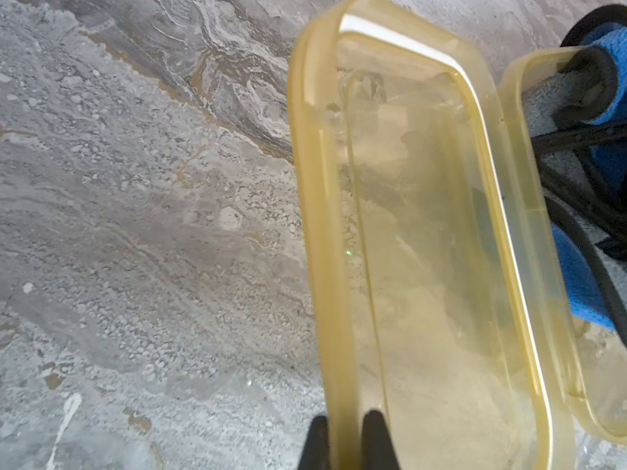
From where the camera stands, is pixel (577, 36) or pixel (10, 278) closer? Of pixel (577, 36) and pixel (10, 278), the lower depth value goes to pixel (10, 278).
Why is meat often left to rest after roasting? Resting lets the juices settle back through the meat, so less runs out when it is cut.
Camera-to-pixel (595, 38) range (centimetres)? The estimated depth of pixel (595, 38) from the camera is 19.0 cm.
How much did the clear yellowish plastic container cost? Can't tell from the photo.
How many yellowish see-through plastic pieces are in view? There are two yellowish see-through plastic pieces.
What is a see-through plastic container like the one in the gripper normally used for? It is normally used for storing or carrying things such as food or small items.
